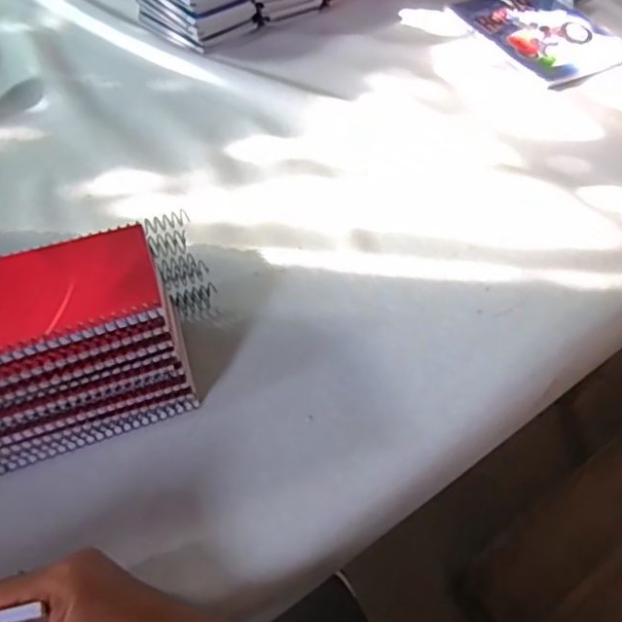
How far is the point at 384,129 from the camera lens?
0.627 meters

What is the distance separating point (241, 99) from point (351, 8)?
28.3cm

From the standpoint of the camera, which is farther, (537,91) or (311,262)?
(537,91)

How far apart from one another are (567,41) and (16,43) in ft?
2.284

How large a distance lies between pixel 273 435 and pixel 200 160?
32.6cm

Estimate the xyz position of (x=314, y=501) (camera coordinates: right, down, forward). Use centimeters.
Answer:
(0.5, 13.2, 40.7)

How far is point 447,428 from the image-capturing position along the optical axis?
1.420 feet

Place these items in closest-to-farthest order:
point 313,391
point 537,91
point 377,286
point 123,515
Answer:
point 123,515 → point 313,391 → point 377,286 → point 537,91

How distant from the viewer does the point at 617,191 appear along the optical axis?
55.7 centimetres

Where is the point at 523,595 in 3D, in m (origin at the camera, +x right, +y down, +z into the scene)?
(0.355, 0.472, 0.933)

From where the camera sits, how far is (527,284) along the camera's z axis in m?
0.507

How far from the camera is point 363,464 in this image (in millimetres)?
421

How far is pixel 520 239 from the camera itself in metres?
0.538

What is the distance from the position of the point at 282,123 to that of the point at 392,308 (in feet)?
0.936

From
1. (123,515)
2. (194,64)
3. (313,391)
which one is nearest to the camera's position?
(123,515)

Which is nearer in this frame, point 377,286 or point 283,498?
point 283,498

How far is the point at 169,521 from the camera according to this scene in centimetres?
40.5

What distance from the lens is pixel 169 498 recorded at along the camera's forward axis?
0.414m

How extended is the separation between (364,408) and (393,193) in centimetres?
23.3

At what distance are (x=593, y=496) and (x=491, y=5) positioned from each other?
844mm

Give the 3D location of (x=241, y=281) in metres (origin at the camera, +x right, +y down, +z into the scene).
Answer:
(-0.057, -0.026, 0.522)

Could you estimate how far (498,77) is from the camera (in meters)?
0.673

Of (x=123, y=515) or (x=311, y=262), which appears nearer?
(x=123, y=515)
